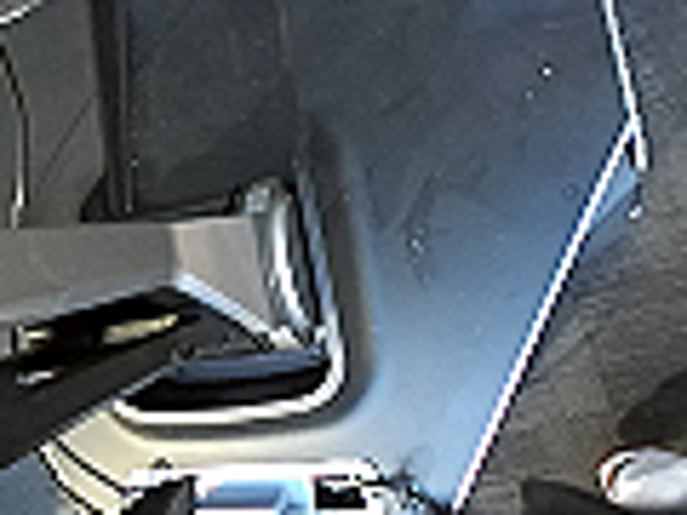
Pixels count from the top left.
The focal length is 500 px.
[INFO] pixel (626,409) distance to camera: 65.2 cm
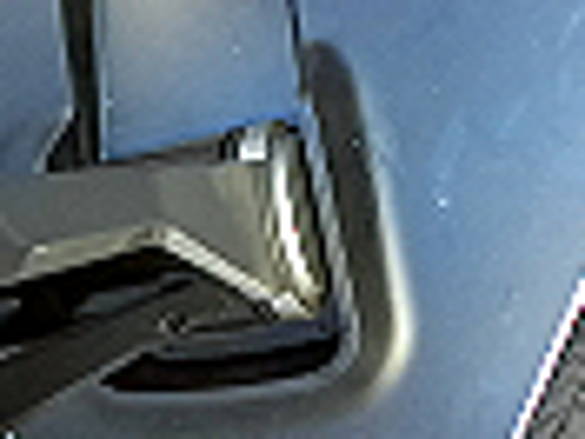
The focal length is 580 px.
[INFO] pixel (368,83) distance to camera: 40.3 cm
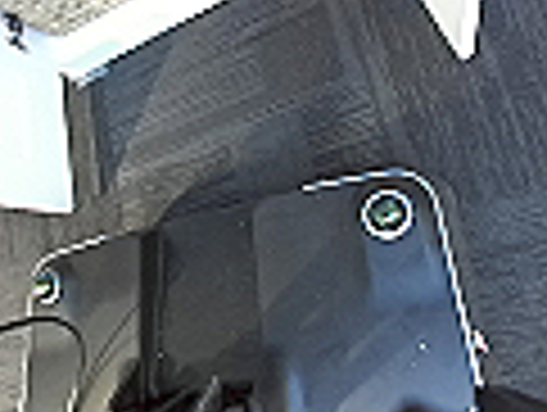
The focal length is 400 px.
[INFO] pixel (115,70) distance to camera: 99.4 cm
